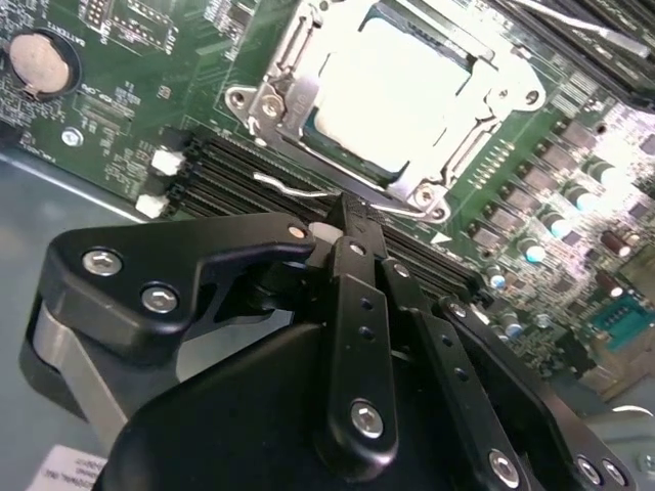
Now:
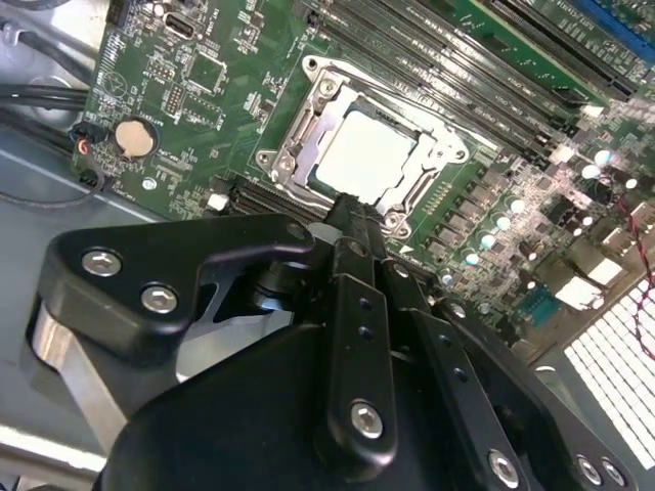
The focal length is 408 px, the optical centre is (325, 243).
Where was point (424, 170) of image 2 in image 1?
[477, 120]
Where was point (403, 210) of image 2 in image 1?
[442, 181]
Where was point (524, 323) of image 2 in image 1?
[595, 341]
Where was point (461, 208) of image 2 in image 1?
[527, 178]
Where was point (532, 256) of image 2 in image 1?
[625, 250]
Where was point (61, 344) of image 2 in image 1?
on the gripper
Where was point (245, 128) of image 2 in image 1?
[208, 51]
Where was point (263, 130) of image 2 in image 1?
[236, 54]
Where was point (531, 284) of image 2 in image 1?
[617, 291]
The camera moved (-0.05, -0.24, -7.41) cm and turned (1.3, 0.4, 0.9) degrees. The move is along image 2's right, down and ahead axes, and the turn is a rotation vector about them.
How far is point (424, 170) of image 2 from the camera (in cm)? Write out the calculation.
Match in image 1: (477, 120)
Lens distortion: small
Corrected for the turn = (477, 120) rotated by (-1.3, -0.4, -0.9) degrees = (471, 128)
Disparity in x = 471 - 424 = 47 px
Pixels from centre = 471 - 325 = 146 px
Depth = (focal length * move right - pixels from centre * move ahead) / disparity = (408 * (-0.05) - 146 * (-7.41)) / 47 = (-20.4 - (-1081.86)) / 47 = 1061.46 / 47 = 22.6 cm
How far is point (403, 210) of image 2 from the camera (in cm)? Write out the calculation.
Match in image 1: (442, 181)
Lens distortion: small
Corrected for the turn = (442, 181) rotated by (-1.3, -0.4, -0.9) degrees = (438, 189)
Disparity in x = 438 - 403 = 35 px
Pixels from centre = 438 - 325 = 113 px
Depth = (focal length * move right - pixels from centre * move ahead) / disparity = (408 * (-0.05) - 113 * (-7.41)) / 35 = (-20.4 - (-837.33)) / 35 = 816.93 / 35 = 23.3 cm
